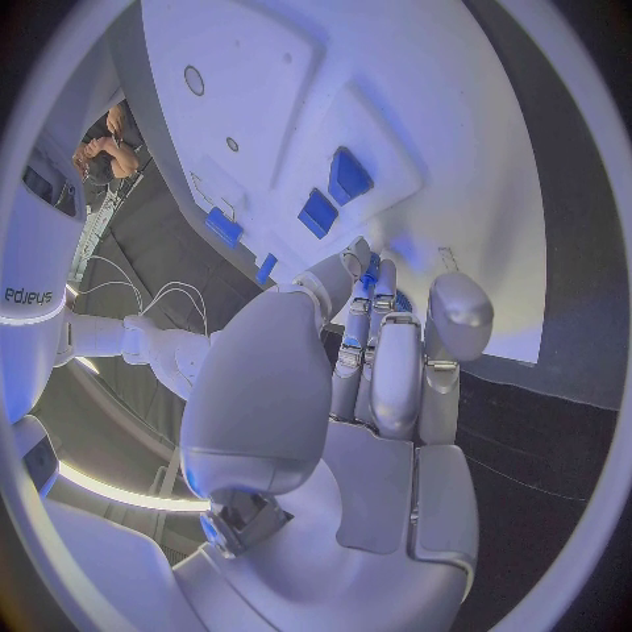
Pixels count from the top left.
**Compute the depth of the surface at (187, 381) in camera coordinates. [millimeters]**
297

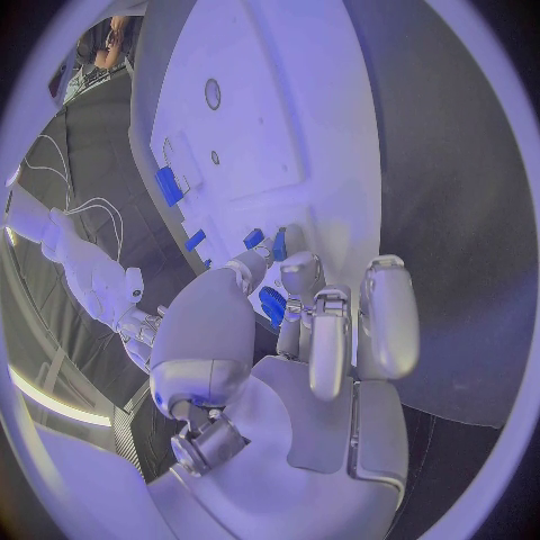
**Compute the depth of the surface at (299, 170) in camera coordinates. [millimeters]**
93

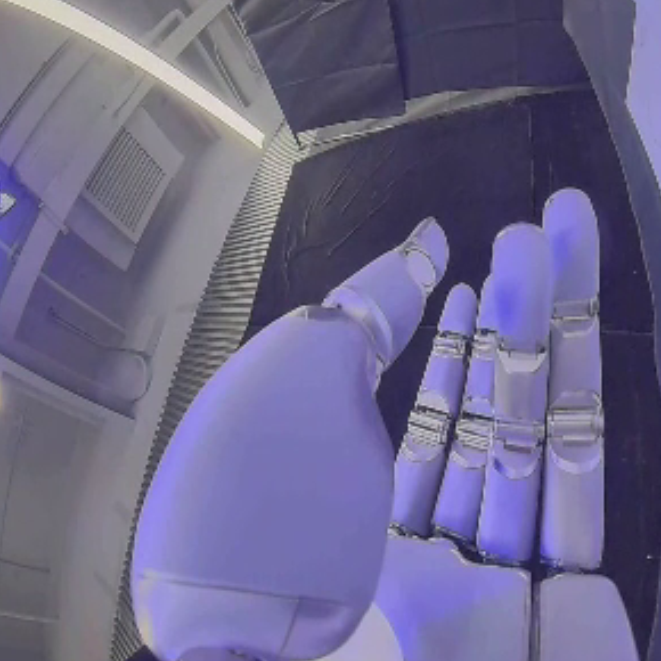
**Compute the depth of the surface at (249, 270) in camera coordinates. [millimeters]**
1302

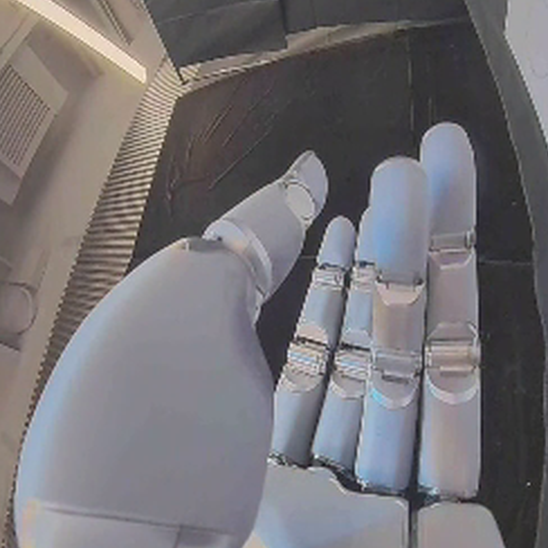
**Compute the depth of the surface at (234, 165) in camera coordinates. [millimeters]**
1027

